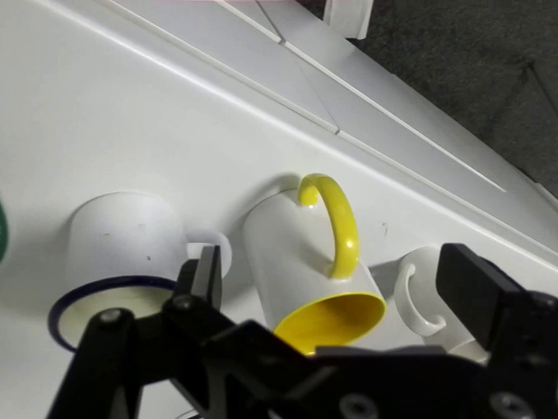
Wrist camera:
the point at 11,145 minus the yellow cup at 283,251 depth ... -55 mm
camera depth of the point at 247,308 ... 411 mm
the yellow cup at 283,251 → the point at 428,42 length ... 1234 mm
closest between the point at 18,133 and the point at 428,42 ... The point at 18,133
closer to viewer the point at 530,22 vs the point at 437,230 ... The point at 437,230
